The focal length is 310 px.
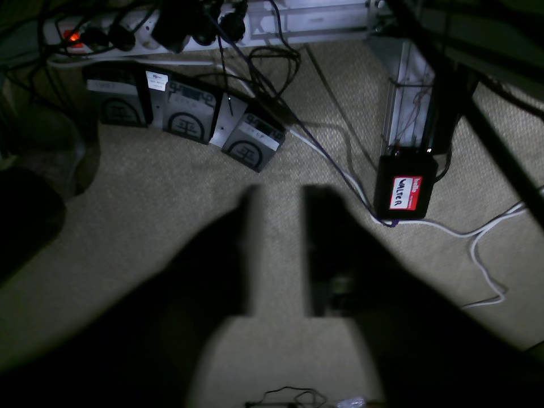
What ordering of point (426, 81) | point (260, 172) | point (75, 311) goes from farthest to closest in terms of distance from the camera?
point (75, 311) > point (260, 172) > point (426, 81)

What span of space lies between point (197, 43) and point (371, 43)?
0.263m

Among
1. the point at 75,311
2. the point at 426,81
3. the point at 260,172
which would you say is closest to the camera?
the point at 426,81

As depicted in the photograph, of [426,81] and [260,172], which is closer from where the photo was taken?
[426,81]

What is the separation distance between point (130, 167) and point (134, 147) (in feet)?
0.176

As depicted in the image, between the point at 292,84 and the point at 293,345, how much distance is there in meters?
0.861

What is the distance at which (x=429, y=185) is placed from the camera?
0.572m

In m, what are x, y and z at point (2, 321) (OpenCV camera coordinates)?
(-0.885, 0.385, 1.038)

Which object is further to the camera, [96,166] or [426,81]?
[96,166]

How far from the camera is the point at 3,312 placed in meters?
1.013

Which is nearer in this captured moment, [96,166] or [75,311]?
[96,166]

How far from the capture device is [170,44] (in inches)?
17.32

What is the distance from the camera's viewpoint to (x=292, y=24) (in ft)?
1.504

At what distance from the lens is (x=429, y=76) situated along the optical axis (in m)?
0.482

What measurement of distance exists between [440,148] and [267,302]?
0.643m

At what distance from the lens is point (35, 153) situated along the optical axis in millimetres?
624

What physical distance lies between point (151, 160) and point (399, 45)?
20.54 inches

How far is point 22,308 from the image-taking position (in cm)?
99.6

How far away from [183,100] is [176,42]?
13.8cm

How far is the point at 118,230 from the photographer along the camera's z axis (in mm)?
791

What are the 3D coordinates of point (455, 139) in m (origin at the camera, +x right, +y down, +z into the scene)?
(0.388, -0.136, 0.632)

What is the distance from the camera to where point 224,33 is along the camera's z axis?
437 mm

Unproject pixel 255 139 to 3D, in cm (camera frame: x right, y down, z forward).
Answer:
(-3.1, -12.3, 59.4)
